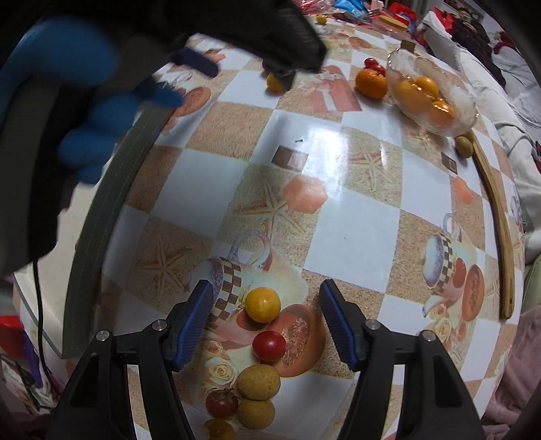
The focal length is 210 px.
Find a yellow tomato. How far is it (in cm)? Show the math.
Location: (262, 303)
Endpoints: (246, 313), (279, 296)
Size in pixels = √((279 - 246)² + (313 - 296)²) = 37 px
True size ≈ 2.1 cm
Distance from the camera = focal length × true size / size in pixels = 210 × 2.1 / 37 = 11.9 cm
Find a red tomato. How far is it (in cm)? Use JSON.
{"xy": [269, 344], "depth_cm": 10.8}
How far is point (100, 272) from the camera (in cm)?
14.3
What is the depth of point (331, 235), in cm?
13.7
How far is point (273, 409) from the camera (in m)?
0.10
